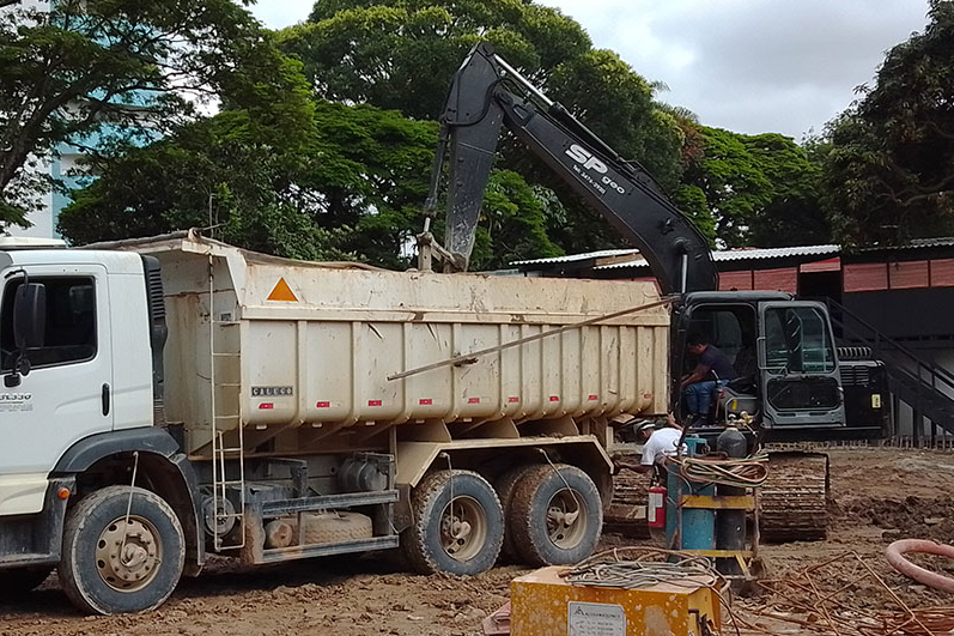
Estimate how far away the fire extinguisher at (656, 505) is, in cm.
1093.8
